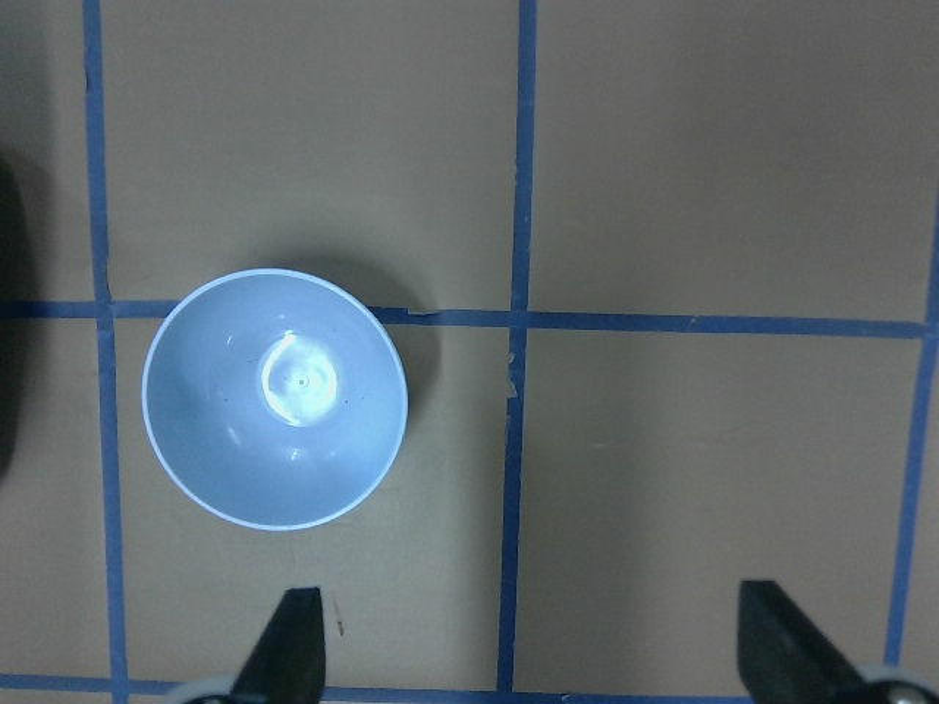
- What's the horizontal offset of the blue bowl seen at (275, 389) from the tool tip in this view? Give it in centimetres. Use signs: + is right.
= -13.0
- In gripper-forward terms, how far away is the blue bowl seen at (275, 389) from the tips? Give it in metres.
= 0.240
